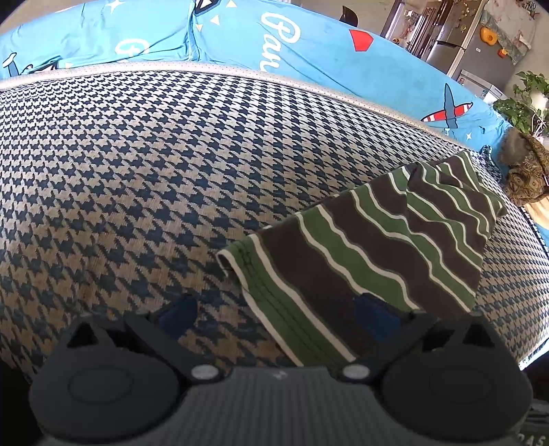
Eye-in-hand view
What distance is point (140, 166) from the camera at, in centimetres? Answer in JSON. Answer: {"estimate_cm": 22.3}
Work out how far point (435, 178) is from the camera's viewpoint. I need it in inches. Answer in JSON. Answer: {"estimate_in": 13.2}
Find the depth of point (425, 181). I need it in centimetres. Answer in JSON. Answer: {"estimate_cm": 32.4}
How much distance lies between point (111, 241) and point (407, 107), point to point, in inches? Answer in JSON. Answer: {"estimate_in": 27.6}
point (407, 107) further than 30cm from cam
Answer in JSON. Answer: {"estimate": true}
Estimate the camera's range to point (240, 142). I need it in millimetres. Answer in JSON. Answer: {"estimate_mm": 284}
